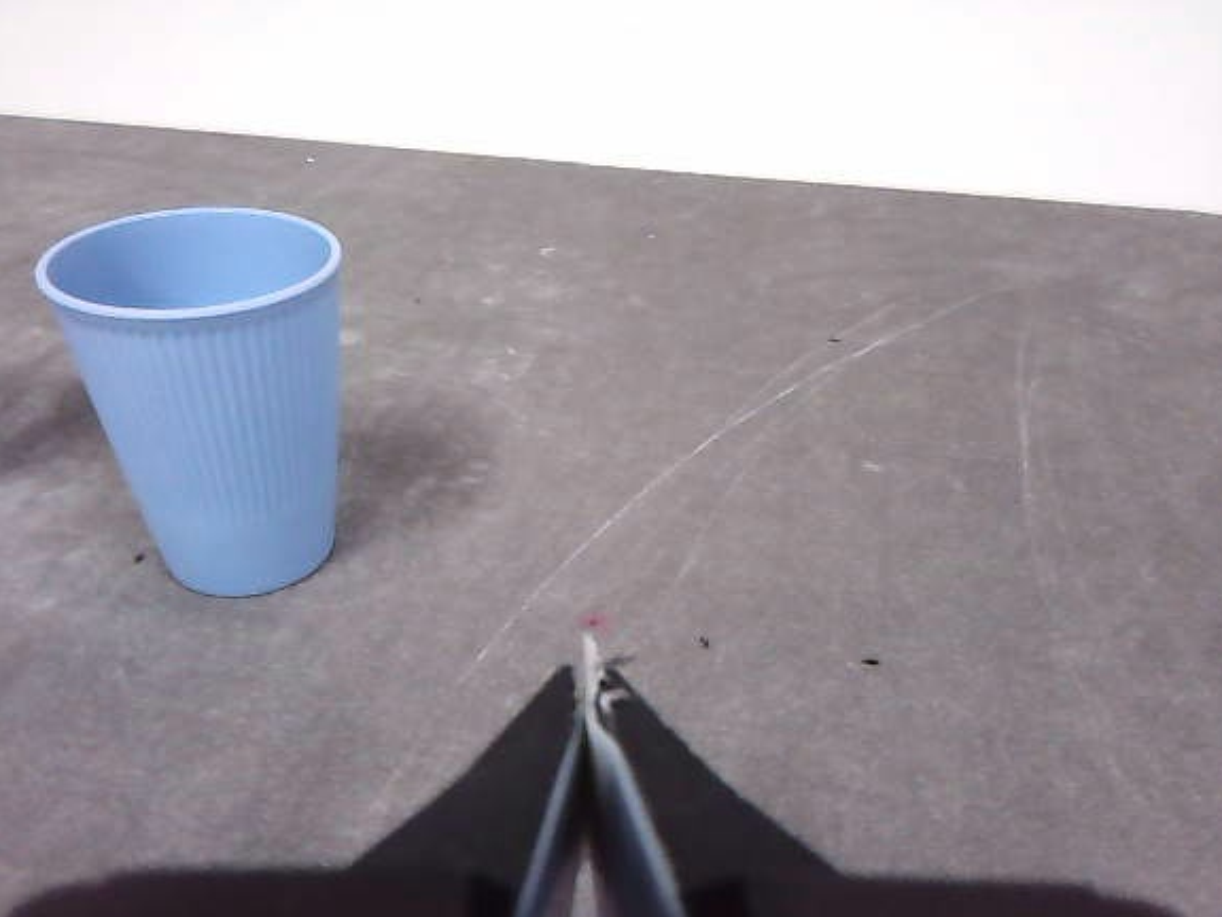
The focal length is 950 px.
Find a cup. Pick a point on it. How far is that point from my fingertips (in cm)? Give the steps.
Where the fingertips would meet: at (588, 690), depth ≈ 13.4 cm
Cup: at (198, 317), depth ≈ 25.0 cm
Ahead = object depth - fingertip depth = 25.0 - 13.4 = 11.6 cm
Right of the fingertips ≈ -10.2 cm
Down from the fingertips ≈ -7.5 cm
Distance = √(ahead² + right² + down²) = √(11.6² + (-10.2)² + (-7.5)²) = 17.2 cm
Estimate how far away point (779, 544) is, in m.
0.348
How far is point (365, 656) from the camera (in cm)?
29.4
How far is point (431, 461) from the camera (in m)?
0.385
